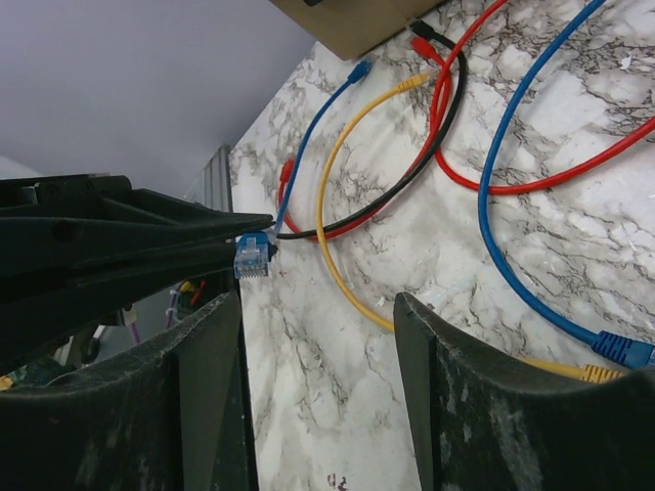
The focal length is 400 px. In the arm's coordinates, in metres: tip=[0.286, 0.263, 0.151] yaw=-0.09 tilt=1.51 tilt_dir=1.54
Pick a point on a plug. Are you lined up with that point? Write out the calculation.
Plug: at (251, 256)
Spot straight below the gripper: (489, 381)
Gap right in the picture ≈ -0.012 m
Gap up in the picture ≈ 0.015 m
Picture right, in the arm's axes = (cos(yaw), sin(yaw)) = (cos(-0.09), sin(-0.09)) = (0.996, -0.090)
Picture up, in the arm's axes = (-sin(yaw), cos(yaw)) = (0.090, 0.996)
Move = gap right × picture right + gap up × picture up = -0.012 × (0.996, -0.090) + 0.015 × (0.090, 0.996) = (-0.011, 0.016) m
Target = tip + move = (0.286, 0.263) + (-0.011, 0.016) = (0.275, 0.279) m
Length of the move = √((-0.011)² + 0.016²) = 0.019 m
Lined up (within 0.02 m)? 0.019 < 0.02, so yes
